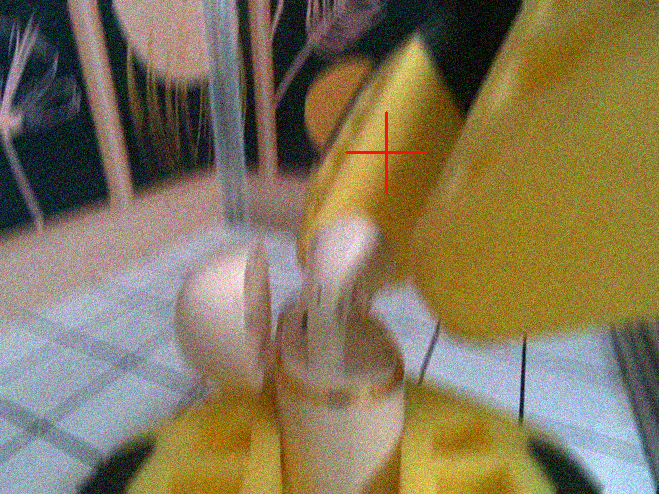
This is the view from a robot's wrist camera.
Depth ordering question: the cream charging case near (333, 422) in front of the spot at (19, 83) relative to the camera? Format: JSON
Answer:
{"value": true}
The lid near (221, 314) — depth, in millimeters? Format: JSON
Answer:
{"value_mm": 62}
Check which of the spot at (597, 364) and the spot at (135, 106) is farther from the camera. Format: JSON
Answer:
{"value": "spot at (135, 106)"}
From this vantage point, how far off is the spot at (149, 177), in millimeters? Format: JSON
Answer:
{"value_mm": 682}
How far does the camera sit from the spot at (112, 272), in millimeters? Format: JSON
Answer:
{"value_mm": 647}
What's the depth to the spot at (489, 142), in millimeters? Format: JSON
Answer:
{"value_mm": 47}
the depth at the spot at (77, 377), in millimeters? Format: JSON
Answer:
{"value_mm": 428}
